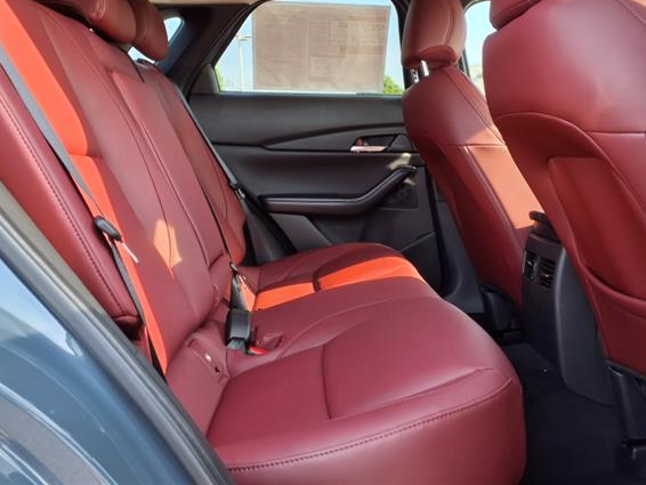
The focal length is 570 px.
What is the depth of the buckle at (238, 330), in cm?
102.0
